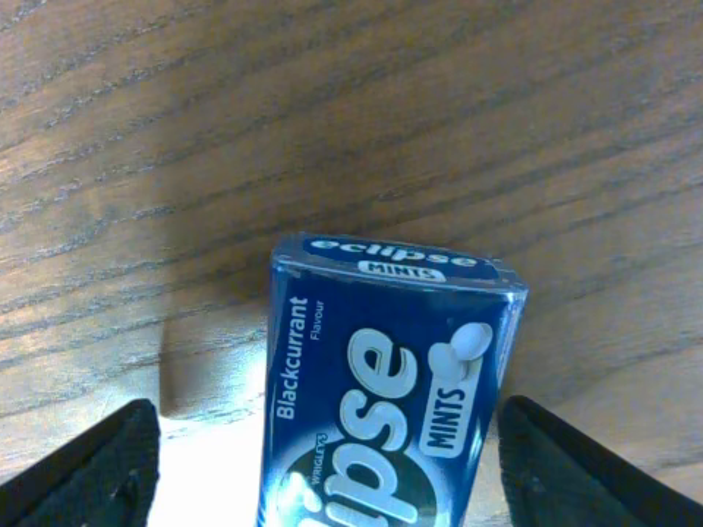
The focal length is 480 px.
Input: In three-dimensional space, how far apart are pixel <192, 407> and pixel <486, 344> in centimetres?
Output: around 6.5 cm
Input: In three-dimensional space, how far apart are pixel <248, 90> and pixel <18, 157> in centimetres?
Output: around 4.8 cm
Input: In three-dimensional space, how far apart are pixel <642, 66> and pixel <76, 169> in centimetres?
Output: around 10.5 cm
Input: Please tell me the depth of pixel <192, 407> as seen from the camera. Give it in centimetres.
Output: around 10.2 cm
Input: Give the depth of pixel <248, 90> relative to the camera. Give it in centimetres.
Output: around 8.5 cm
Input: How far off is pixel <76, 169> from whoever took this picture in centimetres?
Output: around 8.9 cm
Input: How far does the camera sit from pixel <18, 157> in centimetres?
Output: around 8.9 cm
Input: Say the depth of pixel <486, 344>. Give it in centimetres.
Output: around 7.2 cm
